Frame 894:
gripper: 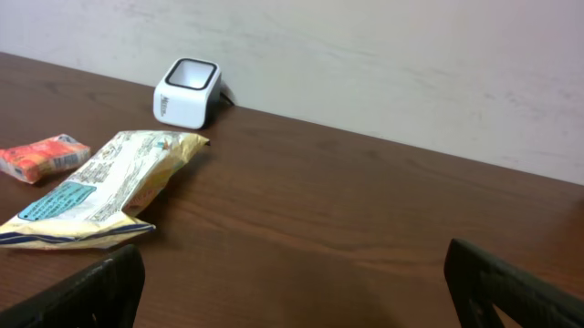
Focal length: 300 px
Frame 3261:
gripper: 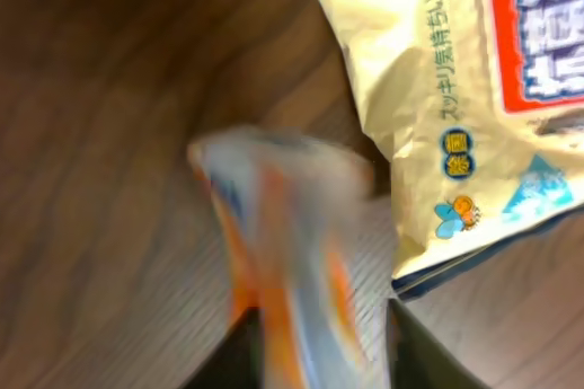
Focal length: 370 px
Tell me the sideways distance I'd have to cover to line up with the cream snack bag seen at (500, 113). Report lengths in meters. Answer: About 0.068 m right, I think.
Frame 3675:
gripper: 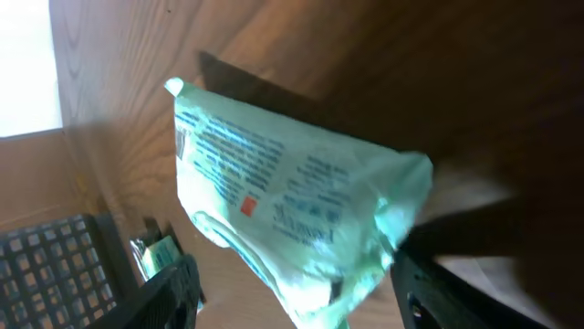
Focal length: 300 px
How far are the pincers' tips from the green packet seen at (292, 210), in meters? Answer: I'd put it at 0.023 m.
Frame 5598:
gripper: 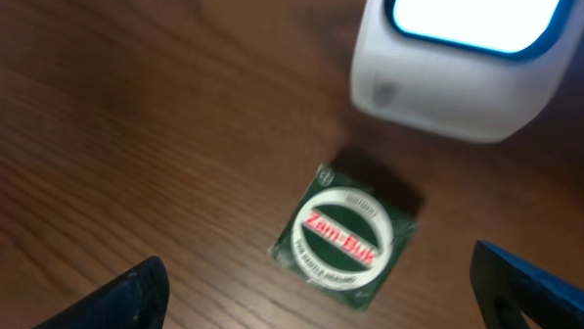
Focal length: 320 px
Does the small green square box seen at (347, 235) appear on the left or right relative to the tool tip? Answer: For the small green square box seen at (347, 235), it's right.
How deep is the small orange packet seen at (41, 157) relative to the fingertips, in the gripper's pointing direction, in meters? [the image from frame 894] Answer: Something like 0.221 m.
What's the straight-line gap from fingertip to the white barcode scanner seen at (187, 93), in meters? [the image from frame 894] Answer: 0.444 m.
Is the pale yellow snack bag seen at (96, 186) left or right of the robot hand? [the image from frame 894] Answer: Left, as far as I can tell.
